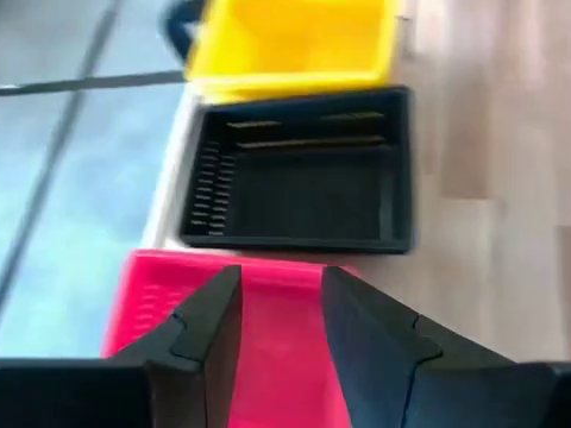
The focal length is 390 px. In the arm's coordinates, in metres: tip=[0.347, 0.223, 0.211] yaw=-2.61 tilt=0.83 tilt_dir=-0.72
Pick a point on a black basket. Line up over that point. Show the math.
Black basket: at (300, 188)
Going straight down, the gripper lands at: (363, 352)
Error right in the image ≈ -0.039 m
Error up in the image ≈ 0.146 m
Image right, in the arm's axes = (cos(yaw), sin(yaw)) = (cos(-2.61), sin(-2.61)) = (-0.862, -0.507)
Image up, in the arm's axes = (-sin(yaw), cos(yaw)) = (0.507, -0.862)
Move = error right × image right + error up × image up = -0.039 × (-0.862, -0.507) + 0.146 × (0.507, -0.862) = (0.108, -0.106) m
Target = tip + move = (0.347, 0.223) + (0.108, -0.106) = (0.455, 0.117) m
Distance to move = √(0.108² + (-0.106)²) = 0.151 m
Lined up before moving (within 0.02 m)? 0.151 ≥ 0.02, so no
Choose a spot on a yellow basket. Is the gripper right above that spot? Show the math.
Yellow basket: at (283, 48)
Going straight down, the gripper lands at: (363, 352)
Error right in the image ≈ -0.039 m
Error up in the image ≈ 0.286 m
Image right, in the arm's axes = (cos(yaw), sin(yaw)) = (cos(-2.61), sin(-2.61)) = (-0.862, -0.507)
Image up, in the arm's axes = (-sin(yaw), cos(yaw)) = (0.507, -0.862)
Move = error right × image right + error up × image up = -0.039 × (-0.862, -0.507) + 0.286 × (0.507, -0.862) = (0.179, -0.227) m
Target = tip + move = (0.347, 0.223) + (0.179, -0.227) = (0.526, -0.004) m
Distance to move = √(0.179² + (-0.227)²) = 0.289 m
Lined up (within 0.02 m)? 0.289 ≥ 0.02, so no
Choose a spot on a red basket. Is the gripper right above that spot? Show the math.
Red basket: at (287, 394)
Going straight down, the gripper lands at: (363, 352)
Error right in the image ≈ -0.055 m
Error up in the image ≈ -0.030 m
Image right, in the arm's axes = (cos(yaw), sin(yaw)) = (cos(-2.61), sin(-2.61)) = (-0.862, -0.507)
Image up, in the arm's axes = (-sin(yaw), cos(yaw)) = (0.507, -0.862)
Move = error right × image right + error up × image up = -0.055 × (-0.862, -0.507) + (-0.030) × (0.507, -0.862) = (0.032, 0.054) m
Target = tip + move = (0.347, 0.223) + (0.032, 0.054) = (0.379, 0.277) m
Distance to move = √(0.032² + 0.054²) = 0.063 m
Lined up (within 0.02 m)? 0.063 ≥ 0.02, so no
